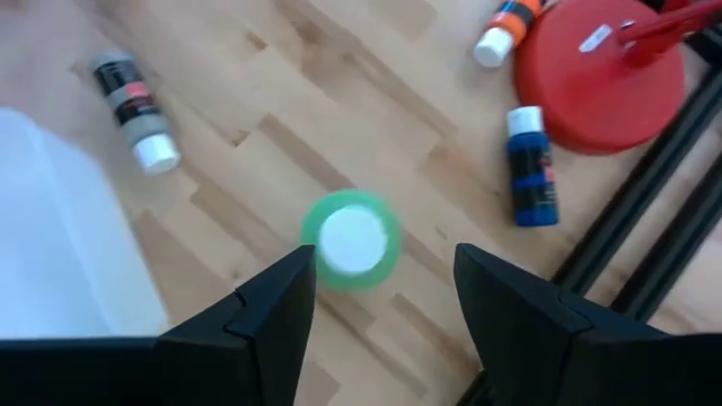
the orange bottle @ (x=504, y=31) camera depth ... 12 inches
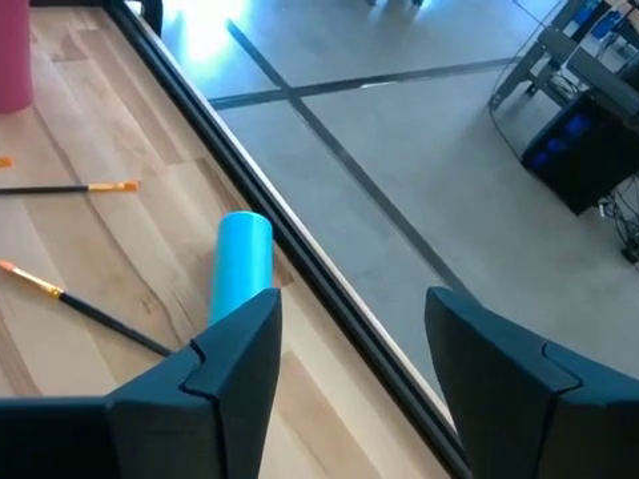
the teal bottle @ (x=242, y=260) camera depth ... 14 inches
